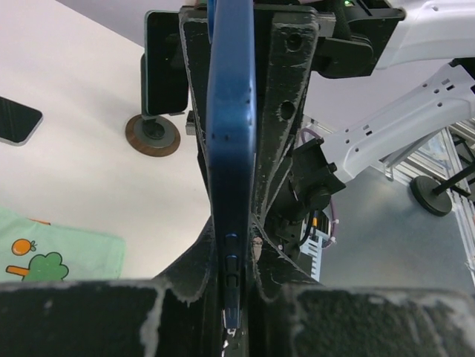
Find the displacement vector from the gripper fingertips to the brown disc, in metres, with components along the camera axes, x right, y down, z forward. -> (-0.131, -0.071, 0.384)
